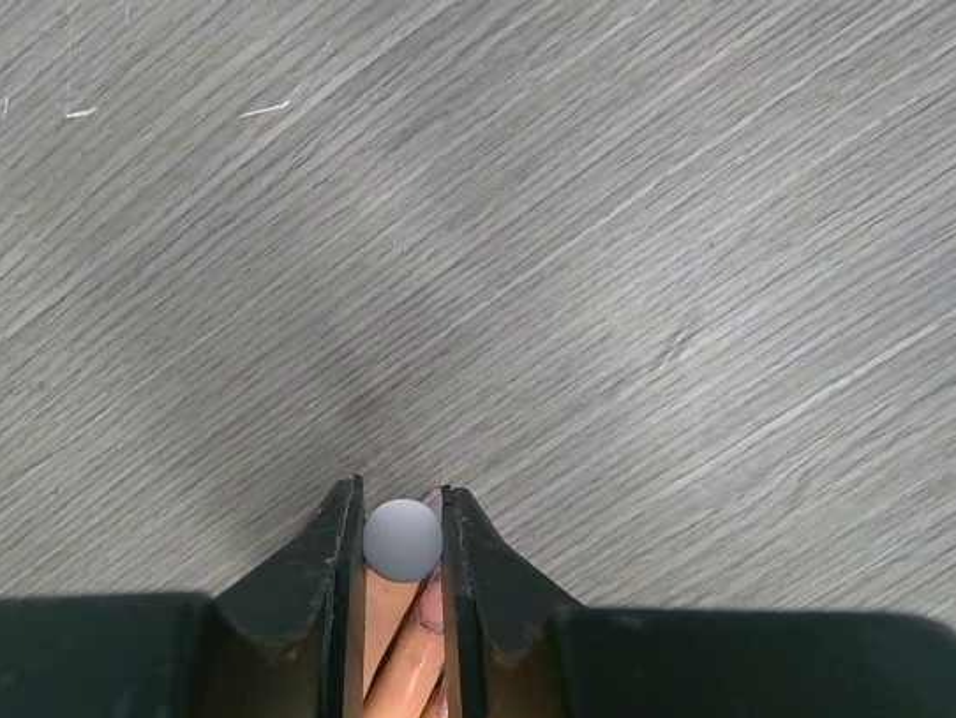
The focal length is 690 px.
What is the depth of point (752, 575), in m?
0.183
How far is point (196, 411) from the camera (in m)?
0.183
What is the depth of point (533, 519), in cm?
18.3
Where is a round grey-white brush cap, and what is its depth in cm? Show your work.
Location: (403, 528)
Edge pixels: (403, 500), (403, 581)
Size in pixels = 581 − 500 = 81 px
Physical size ≈ 1.5 cm
Distance from the camera = focal length × physical size ÷ size in pixels = 690 × 1.5 ÷ 81 = 12.8 cm
